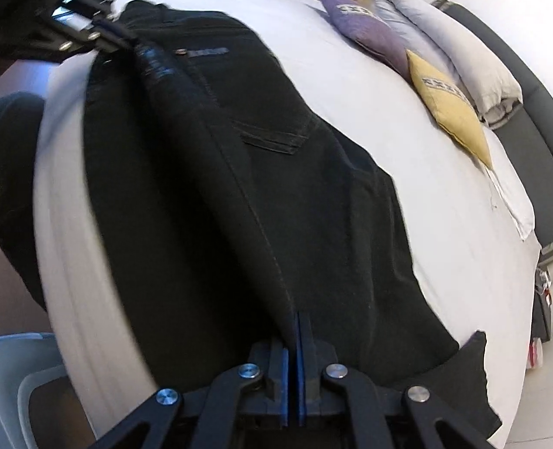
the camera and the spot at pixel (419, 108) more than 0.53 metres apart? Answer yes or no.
yes

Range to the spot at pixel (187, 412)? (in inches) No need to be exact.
2 inches

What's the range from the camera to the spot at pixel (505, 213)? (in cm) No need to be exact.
90 centimetres

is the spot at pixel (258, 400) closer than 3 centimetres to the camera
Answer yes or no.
no

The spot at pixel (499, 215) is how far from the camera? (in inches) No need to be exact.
31 inches

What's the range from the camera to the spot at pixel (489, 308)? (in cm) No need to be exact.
43 centimetres

